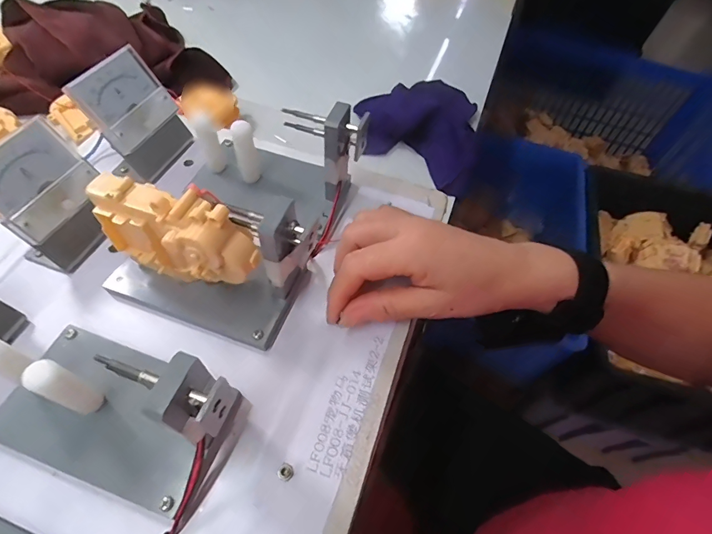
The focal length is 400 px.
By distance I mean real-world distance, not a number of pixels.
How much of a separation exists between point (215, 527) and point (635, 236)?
1035 mm

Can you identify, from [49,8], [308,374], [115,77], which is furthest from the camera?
[49,8]

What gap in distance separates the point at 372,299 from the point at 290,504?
0.124 metres

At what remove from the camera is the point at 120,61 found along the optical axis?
0.303m

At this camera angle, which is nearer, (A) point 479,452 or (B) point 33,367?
(B) point 33,367

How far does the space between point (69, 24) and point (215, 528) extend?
1.761 ft

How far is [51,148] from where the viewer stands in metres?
0.266

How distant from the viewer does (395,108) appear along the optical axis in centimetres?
47.3

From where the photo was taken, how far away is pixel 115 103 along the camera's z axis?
30.1cm

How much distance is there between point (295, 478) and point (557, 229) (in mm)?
1000

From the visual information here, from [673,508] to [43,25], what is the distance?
70.5cm

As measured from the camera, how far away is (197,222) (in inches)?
8.39

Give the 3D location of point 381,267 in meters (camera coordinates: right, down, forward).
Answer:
(0.016, 0.000, 0.245)

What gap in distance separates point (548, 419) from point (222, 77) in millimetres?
896

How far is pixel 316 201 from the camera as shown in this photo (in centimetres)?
32.3

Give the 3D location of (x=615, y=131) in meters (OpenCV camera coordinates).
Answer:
(1.038, -0.541, 1.589)

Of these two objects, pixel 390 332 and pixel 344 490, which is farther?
pixel 390 332

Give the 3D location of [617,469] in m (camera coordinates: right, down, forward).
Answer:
(0.655, 0.507, 0.996)

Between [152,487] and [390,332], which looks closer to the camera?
[152,487]

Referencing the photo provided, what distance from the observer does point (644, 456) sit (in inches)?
37.75

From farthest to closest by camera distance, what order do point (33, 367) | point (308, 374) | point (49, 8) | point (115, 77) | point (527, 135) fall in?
point (527, 135) > point (49, 8) > point (115, 77) > point (308, 374) > point (33, 367)

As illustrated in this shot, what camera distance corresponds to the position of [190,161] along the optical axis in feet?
1.150

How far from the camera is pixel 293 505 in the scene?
21.4 cm
